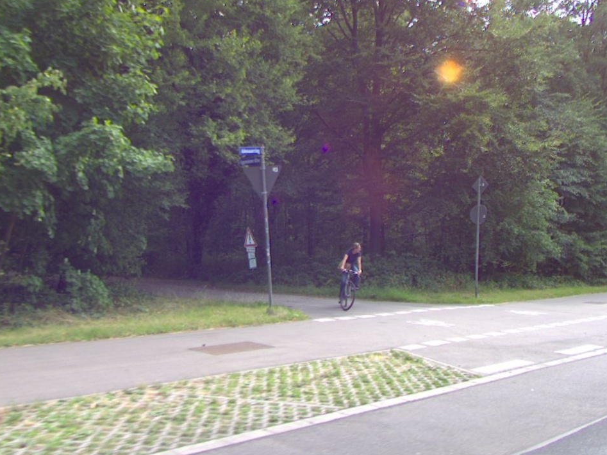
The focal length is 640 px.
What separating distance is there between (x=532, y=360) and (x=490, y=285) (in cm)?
1372

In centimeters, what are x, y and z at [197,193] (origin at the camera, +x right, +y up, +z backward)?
(-529, 164, -3117)

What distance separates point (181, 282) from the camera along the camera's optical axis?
25626mm

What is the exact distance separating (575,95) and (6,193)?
29592 mm

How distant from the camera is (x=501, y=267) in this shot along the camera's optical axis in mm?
27080

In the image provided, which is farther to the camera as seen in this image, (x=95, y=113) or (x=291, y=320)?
(x=291, y=320)

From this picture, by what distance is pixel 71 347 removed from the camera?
8.83 meters

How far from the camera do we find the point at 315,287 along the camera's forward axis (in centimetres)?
2175

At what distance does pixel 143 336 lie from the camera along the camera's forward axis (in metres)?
10.2

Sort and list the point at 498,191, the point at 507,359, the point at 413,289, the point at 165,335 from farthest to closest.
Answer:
the point at 498,191 > the point at 413,289 > the point at 165,335 > the point at 507,359

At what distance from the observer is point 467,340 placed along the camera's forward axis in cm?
1115

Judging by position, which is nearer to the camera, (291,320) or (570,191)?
(291,320)

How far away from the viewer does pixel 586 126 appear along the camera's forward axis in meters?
29.1

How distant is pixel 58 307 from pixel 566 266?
27109 mm

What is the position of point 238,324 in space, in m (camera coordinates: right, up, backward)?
(-1.24, -1.77, -11.96)

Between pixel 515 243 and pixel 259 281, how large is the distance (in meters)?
9.63

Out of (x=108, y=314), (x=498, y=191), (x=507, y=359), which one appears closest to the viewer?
(x=507, y=359)

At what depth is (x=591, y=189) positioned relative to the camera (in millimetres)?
28270

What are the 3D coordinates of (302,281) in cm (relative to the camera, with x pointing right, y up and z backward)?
(-10, -191, -2338)

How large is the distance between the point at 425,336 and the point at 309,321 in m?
2.46

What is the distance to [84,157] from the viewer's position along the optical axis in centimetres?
1117

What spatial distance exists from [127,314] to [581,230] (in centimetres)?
2162

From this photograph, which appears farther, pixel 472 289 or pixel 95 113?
pixel 472 289
